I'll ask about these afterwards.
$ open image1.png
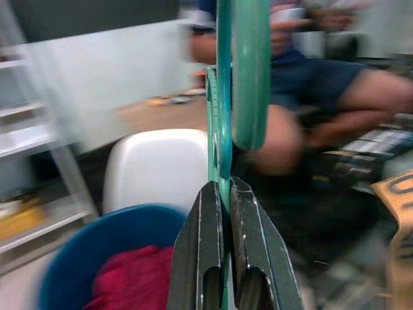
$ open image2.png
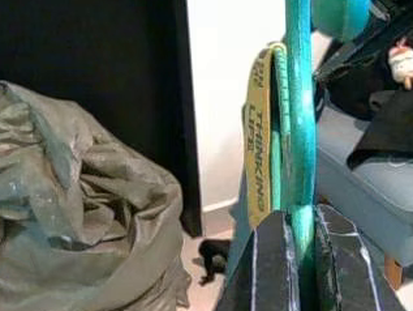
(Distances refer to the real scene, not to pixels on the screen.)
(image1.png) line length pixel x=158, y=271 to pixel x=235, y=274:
52 centimetres
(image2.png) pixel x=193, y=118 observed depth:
136 centimetres
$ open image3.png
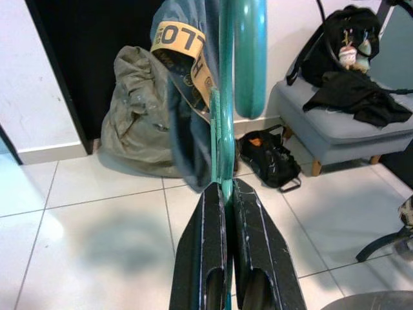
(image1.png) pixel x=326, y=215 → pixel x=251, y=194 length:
85 centimetres
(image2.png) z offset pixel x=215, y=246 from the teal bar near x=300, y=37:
124 centimetres
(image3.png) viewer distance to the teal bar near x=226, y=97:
9 centimetres
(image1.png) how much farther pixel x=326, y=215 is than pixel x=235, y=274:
77 centimetres
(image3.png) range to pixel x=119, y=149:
113 centimetres
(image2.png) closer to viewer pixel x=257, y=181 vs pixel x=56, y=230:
pixel x=257, y=181
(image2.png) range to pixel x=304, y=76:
9 centimetres
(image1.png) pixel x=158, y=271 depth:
53 centimetres
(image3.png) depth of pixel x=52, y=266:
91 centimetres
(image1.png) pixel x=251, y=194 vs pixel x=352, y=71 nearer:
pixel x=251, y=194
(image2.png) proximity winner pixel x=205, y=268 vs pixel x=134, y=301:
pixel x=134, y=301
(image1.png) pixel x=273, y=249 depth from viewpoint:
7 centimetres
